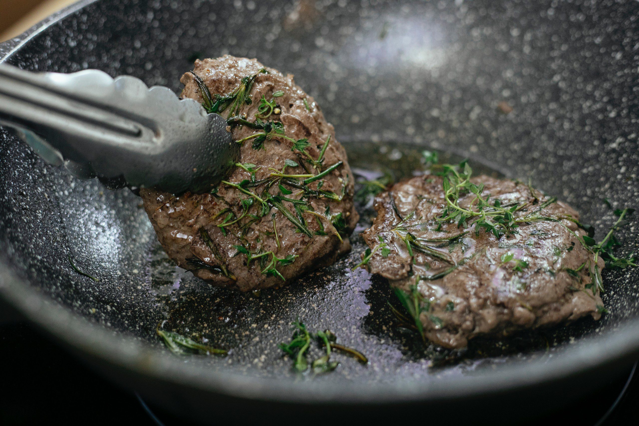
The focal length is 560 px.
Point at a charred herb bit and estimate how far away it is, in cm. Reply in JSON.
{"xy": [305, 345], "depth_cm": 23.3}
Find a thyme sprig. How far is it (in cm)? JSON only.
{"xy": [482, 205], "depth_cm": 25.6}
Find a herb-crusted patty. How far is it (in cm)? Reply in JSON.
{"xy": [482, 256], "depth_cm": 23.9}
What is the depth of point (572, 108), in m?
0.318
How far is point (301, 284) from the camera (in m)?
0.263
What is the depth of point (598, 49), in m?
0.307
